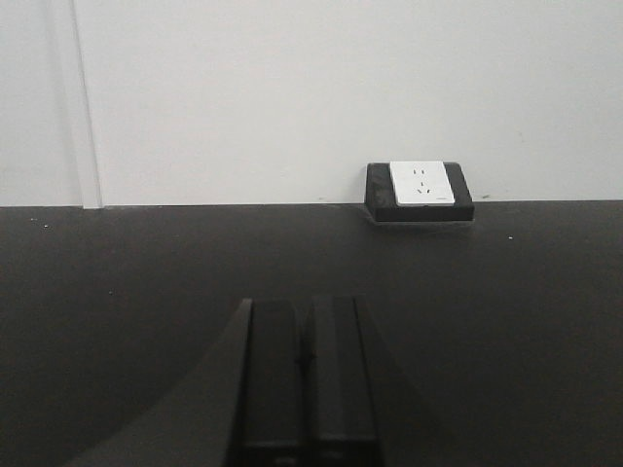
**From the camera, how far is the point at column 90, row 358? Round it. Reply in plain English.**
It's roughly 41 cm from the lens.

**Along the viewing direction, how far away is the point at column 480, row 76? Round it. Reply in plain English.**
74 cm or so.

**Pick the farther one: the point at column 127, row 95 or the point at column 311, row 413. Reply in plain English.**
The point at column 127, row 95 is the farther one.

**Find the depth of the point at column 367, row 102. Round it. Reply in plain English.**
Roughly 74 cm.

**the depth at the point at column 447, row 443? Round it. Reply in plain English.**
I'd estimate 7 cm.

